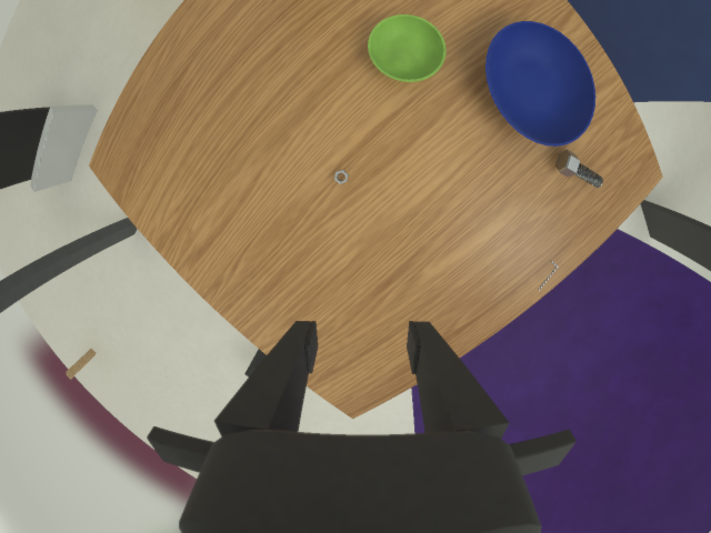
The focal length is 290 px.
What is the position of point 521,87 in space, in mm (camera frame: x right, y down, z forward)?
(216, -233, 288)

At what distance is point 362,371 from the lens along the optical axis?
1.604 ft

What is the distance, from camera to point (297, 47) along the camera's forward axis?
29.9 cm

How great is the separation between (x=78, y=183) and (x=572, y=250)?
2554mm

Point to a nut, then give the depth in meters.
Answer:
(340,181), 0.359 meters

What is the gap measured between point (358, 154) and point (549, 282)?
13.74 inches

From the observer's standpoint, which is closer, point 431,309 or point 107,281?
point 431,309

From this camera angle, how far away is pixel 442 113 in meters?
0.321

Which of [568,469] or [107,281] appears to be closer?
[568,469]

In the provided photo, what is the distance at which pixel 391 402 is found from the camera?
5.799ft

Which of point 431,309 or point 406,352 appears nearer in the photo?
point 431,309

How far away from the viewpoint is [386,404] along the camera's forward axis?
5.840ft

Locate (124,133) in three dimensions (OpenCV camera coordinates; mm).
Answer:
(-392, -226, 353)

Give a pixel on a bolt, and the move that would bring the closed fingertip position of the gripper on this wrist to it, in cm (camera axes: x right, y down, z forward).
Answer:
(572, 166), offset (28.2, -16.4, 16.1)

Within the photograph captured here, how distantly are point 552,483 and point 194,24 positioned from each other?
3.087 ft

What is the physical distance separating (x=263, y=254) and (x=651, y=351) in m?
0.722

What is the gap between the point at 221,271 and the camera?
1.429 feet

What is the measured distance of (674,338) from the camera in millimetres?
299

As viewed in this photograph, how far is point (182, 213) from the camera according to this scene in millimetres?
402

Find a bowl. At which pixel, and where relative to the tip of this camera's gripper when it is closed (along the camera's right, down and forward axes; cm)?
(407, 48), offset (6.0, -30.1, 15.3)
